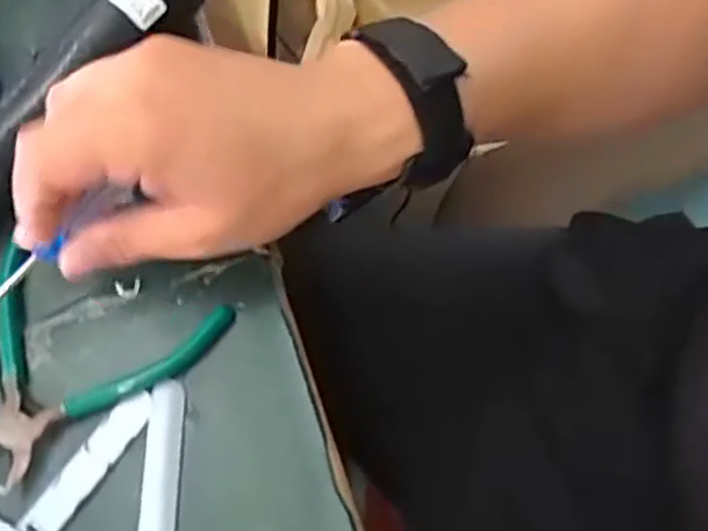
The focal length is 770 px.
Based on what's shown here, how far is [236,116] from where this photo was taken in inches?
11.26

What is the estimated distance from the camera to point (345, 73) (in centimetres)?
31.7

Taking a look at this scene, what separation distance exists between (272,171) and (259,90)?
35 millimetres

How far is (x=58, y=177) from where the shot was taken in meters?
0.274

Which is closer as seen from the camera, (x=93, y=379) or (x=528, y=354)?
(x=93, y=379)

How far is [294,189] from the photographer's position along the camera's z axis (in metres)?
0.297

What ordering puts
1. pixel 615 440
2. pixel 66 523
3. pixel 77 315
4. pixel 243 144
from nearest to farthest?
pixel 243 144
pixel 66 523
pixel 77 315
pixel 615 440

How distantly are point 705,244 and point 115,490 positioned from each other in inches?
14.84

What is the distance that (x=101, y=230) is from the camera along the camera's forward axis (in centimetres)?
30.0

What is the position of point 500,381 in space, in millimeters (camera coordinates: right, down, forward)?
(91, 73, 491)

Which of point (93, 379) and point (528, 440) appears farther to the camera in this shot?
point (528, 440)

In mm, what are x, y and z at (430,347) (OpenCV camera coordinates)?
(48, 53, 496)

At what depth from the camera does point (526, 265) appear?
1.713 feet

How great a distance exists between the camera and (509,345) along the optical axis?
1.600ft

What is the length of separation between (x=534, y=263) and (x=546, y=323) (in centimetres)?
5.8

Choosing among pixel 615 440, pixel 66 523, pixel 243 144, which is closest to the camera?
pixel 243 144

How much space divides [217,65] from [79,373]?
14.8cm

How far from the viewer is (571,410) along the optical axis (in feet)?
1.579

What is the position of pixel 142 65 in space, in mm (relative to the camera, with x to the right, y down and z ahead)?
(-81, -77, 292)

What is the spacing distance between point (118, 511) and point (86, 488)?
0.055 feet

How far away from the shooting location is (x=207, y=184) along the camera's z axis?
28.0 cm

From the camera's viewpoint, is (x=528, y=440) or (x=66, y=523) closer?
(x=66, y=523)

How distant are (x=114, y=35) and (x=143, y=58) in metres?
0.067
